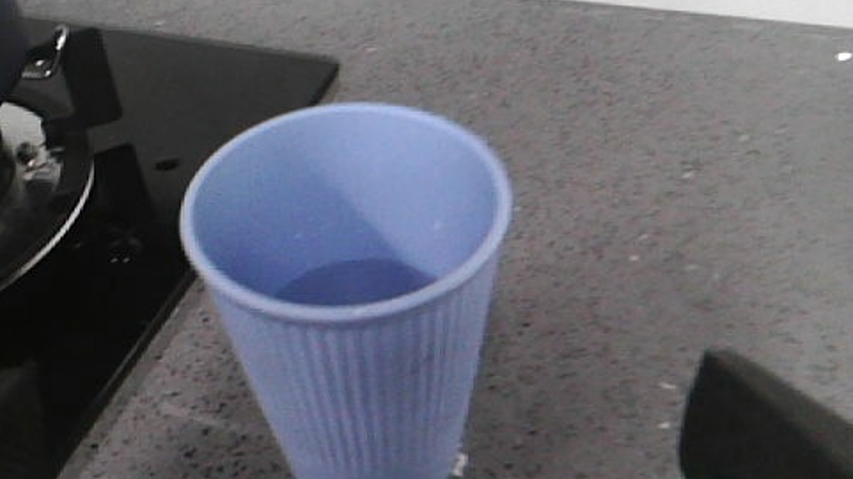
- In 3D, how far are the fingertips from the light blue ribbed cup located at (346, 224)?
- 14.5 centimeters
